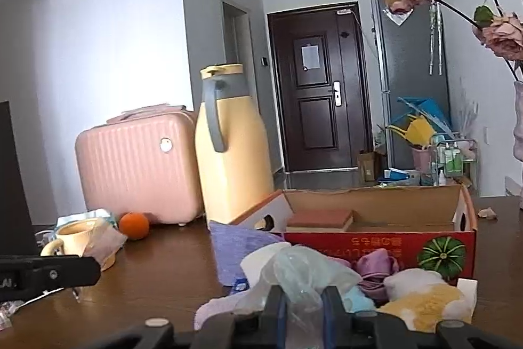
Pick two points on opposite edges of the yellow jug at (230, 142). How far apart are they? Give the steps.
True size ≈ 13.3 cm
Opposite edges: (196, 147), (266, 137)
Apparent size = √((266 − 196)² + (147 − 137)²) = 71 px
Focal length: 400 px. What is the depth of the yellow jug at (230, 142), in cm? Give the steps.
Depth = focal length × true size ÷ apparent size = 400 × 13.3 ÷ 71 = 74.9 cm
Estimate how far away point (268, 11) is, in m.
4.776
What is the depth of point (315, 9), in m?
4.661
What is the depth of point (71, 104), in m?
3.187
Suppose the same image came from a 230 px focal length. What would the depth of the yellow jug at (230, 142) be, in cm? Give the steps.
Depth = focal length × true size ÷ apparent size = 230 × 13.3 ÷ 71 = 43.1 cm
